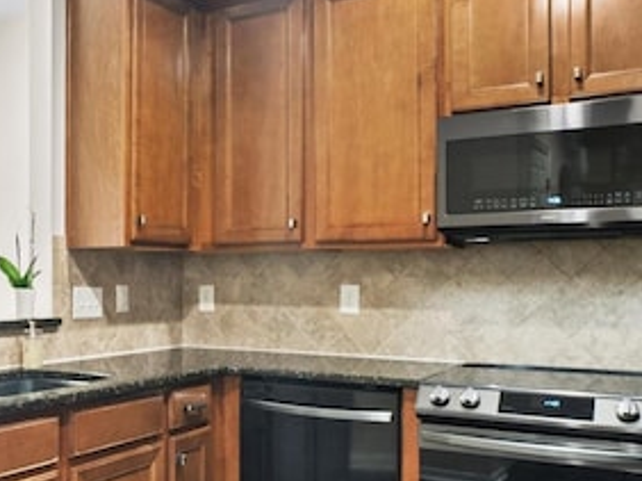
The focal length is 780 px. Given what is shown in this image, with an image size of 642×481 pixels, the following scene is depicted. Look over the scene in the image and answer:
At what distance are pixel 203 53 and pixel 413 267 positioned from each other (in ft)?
4.29

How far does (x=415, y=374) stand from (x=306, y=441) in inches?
18.3

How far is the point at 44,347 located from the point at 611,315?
2153mm

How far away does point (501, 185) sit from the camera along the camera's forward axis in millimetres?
2846

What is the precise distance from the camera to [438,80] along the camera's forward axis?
3.05 metres

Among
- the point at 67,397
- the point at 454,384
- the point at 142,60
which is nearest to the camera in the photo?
the point at 67,397

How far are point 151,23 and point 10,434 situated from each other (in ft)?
5.99

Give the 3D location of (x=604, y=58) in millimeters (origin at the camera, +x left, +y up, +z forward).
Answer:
(-932, 606, 2832)

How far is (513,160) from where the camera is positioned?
2838mm

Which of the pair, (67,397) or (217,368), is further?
(217,368)

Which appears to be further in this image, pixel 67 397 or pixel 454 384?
pixel 454 384

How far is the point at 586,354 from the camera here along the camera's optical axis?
10.3 feet

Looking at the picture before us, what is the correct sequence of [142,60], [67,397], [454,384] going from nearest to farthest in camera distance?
[67,397], [454,384], [142,60]

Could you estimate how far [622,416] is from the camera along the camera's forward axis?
239 centimetres

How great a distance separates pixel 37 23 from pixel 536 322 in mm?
2344

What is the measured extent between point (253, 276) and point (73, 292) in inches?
35.9

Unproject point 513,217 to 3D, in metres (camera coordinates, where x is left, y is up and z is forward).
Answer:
(-0.64, 0.07, 2.82)

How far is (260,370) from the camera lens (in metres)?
2.93

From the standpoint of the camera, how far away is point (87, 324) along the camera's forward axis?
322 cm

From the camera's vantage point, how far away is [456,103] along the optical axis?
301cm

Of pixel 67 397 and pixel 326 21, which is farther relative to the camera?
pixel 326 21

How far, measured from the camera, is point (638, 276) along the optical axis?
3.08 metres

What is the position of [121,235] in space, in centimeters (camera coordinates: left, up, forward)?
(79, 2, 302)
